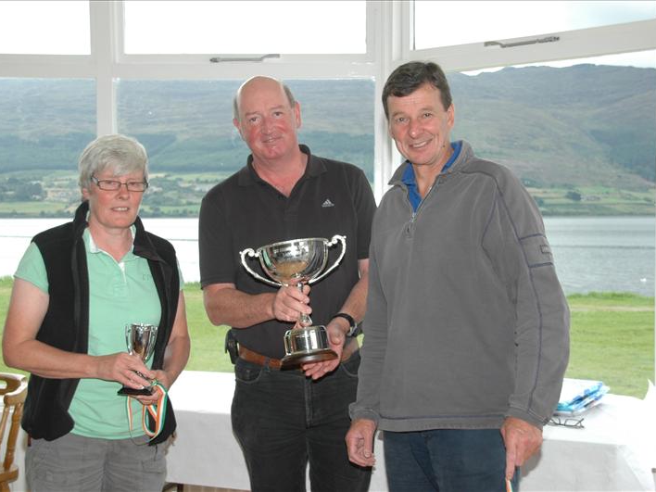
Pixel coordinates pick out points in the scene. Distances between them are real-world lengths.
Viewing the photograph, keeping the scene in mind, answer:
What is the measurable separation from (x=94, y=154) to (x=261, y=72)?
1.92 m

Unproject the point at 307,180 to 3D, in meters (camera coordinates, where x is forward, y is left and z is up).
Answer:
(2.55, 0.07, 0.21)

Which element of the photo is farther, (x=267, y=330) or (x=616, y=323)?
(x=616, y=323)

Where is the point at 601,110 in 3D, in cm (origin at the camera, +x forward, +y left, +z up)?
(354, -123, 61)

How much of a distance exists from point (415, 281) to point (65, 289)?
941 millimetres

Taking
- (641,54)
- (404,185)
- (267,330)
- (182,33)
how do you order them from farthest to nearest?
(182,33)
(641,54)
(267,330)
(404,185)

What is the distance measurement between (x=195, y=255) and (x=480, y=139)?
61.9 inches

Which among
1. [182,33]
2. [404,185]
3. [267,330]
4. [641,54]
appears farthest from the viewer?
[182,33]

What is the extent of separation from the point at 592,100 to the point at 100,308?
2445 mm

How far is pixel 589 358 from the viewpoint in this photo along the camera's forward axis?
366 cm

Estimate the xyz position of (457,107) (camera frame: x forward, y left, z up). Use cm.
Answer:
(382, -63, 67)

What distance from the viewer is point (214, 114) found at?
4081 millimetres

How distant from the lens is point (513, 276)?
1817 mm

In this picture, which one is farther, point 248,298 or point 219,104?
point 219,104

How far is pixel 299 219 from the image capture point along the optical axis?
250 cm

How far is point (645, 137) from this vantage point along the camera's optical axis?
340 centimetres

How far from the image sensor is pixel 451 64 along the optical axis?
3.72 meters

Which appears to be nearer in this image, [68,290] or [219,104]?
[68,290]

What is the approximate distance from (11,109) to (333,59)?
1.78 m

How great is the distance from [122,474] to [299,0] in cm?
264

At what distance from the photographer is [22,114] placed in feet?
13.9

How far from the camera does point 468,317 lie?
6.01 feet

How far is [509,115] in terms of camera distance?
3.74m
